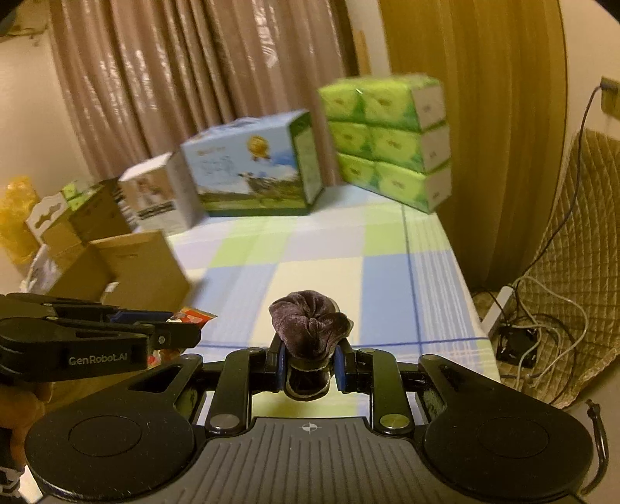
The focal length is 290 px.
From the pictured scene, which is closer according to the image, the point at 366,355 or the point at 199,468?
the point at 199,468

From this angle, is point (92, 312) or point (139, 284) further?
point (139, 284)

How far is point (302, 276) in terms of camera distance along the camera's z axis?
0.467m

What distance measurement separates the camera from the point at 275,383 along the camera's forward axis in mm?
94

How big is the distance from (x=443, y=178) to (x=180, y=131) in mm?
1466

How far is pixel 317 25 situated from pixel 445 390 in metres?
1.515

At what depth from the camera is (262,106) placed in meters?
1.310

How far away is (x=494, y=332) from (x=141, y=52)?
199.5 centimetres

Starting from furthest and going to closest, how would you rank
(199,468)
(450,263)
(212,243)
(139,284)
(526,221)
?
1. (526,221)
2. (212,243)
3. (450,263)
4. (139,284)
5. (199,468)

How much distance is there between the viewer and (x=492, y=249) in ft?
2.487

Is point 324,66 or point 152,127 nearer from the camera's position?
point 324,66

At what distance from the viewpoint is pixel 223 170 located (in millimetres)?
593

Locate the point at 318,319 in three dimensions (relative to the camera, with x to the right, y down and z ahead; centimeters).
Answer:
(0.5, 2.2, 12.7)

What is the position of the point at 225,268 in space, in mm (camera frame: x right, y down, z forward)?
(-153, 0, 525)

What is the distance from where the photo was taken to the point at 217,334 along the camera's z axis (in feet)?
1.331

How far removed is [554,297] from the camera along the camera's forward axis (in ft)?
1.884

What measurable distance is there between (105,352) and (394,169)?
1.809 ft

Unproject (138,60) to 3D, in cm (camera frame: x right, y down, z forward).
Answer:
(-94.3, -115.6, 109.3)

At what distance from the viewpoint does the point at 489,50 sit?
41.3 centimetres

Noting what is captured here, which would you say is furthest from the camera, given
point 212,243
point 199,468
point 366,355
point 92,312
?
point 212,243

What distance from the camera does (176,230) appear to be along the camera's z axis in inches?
26.51

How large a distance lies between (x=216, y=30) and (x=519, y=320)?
1.723 meters

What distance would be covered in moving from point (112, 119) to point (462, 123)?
6.128 ft
